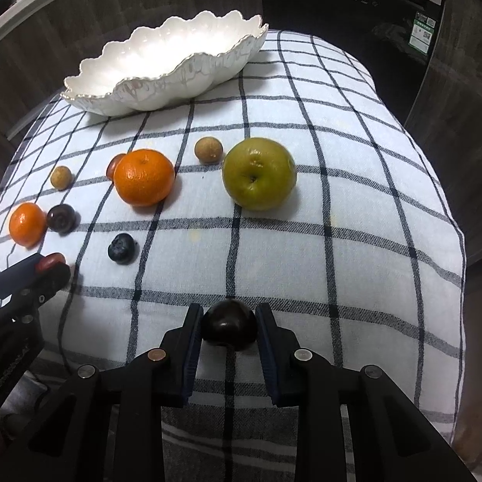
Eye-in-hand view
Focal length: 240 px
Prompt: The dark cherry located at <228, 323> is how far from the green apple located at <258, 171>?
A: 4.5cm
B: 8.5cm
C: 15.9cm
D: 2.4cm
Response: B

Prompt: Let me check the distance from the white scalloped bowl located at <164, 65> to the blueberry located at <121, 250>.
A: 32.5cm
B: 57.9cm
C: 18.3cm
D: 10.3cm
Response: A

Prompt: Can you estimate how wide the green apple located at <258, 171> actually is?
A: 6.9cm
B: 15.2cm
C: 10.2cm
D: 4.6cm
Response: D

